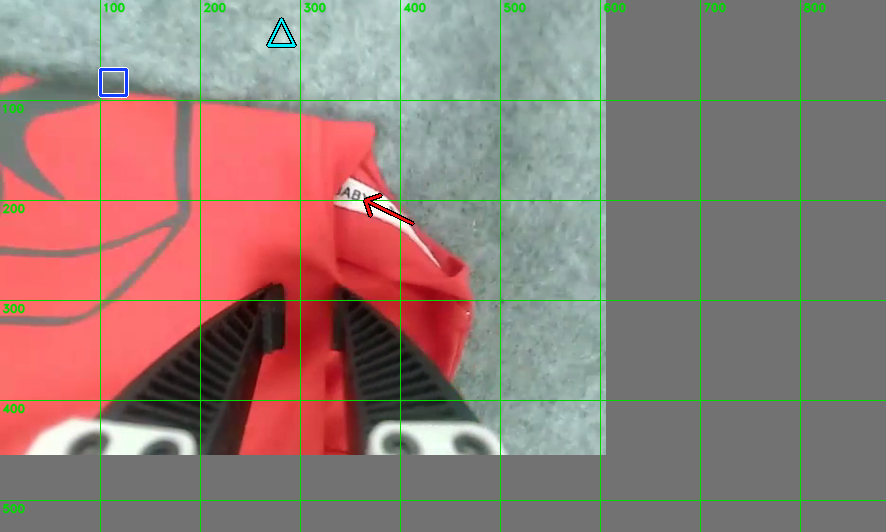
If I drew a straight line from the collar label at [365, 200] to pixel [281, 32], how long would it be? 0.058m
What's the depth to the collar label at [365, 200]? 0.132m
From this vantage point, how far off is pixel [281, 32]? 0.132m
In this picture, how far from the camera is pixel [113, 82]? 0.127m
